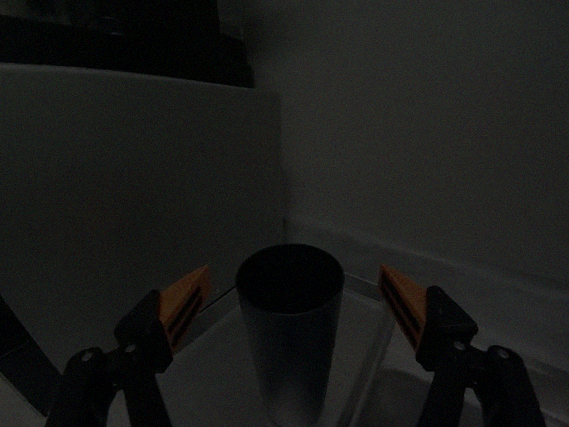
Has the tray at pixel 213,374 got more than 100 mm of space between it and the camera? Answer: yes
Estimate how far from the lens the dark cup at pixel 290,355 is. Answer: approximately 154 mm
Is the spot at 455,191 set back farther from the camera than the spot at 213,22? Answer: yes
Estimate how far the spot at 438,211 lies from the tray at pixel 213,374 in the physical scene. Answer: approximately 388 mm
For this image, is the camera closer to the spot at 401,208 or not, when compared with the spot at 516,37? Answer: no
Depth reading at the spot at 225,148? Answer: approximately 278 mm
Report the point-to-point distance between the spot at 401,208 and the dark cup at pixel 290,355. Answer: approximately 297 mm
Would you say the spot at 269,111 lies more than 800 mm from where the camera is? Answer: no
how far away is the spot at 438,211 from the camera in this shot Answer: approximately 325 mm
